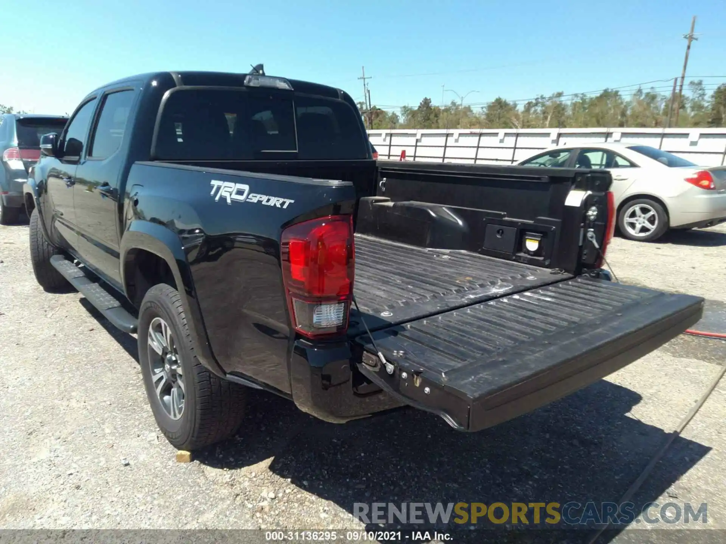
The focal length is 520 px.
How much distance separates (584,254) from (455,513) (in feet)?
5.61

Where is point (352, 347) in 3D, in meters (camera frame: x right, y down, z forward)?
(-0.04, 0.30, 2.07)

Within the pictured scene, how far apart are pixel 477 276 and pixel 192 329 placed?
1710mm

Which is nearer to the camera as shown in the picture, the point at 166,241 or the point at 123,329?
the point at 166,241

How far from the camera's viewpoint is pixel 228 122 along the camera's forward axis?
3709 mm

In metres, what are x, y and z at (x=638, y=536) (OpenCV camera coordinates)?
(1.26, 1.21, 2.37)

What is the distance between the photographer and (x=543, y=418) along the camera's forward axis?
11.1 feet

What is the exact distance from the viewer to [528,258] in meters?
3.47

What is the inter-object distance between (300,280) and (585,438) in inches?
86.3

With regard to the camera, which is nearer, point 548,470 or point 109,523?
point 109,523

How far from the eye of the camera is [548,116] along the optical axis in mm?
36844

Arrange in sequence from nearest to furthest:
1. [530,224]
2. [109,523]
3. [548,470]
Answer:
[109,523], [548,470], [530,224]

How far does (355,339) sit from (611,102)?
127 feet

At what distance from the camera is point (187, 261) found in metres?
2.50

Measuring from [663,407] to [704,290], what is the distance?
3.21 metres

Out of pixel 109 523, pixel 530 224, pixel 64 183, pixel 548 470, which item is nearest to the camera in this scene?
pixel 109 523

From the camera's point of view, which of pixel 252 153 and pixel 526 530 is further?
pixel 252 153

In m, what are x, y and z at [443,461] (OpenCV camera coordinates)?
(0.45, 1.05, 2.89)

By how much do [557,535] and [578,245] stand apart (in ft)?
5.36

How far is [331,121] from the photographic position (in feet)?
14.5

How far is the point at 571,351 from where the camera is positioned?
2.10 meters

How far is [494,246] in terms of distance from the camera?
3.67 meters

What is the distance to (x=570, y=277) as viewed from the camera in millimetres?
3219
